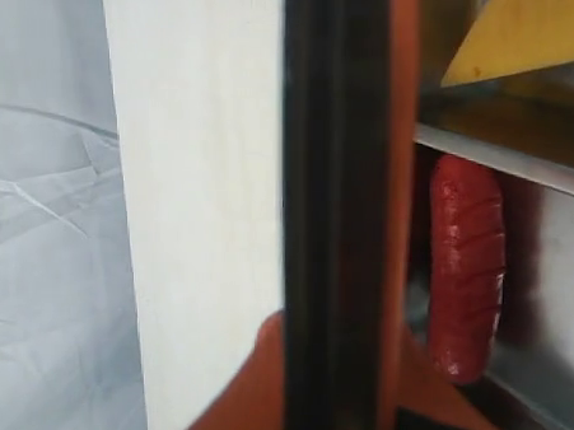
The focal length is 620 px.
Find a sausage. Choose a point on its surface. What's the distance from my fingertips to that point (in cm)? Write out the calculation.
Where the fingertips would meet: pixel (337, 359), depth ≈ 12.0 cm
Sausage: pixel (467, 253), depth ≈ 22.9 cm
Ahead = object depth − fingertip depth = 22.9 − 12.0 = 10.9 cm
Right of the fingertips ≈ 4.9 cm
Down from the fingertips ≈ -0.9 cm
Straight-line distance = √(ahead² + right² + down²) = √(10.9² + 4.9² + (-0.9)²) = 12.0 cm
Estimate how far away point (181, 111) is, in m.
0.443
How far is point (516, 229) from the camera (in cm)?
24.1
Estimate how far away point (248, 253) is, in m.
0.411
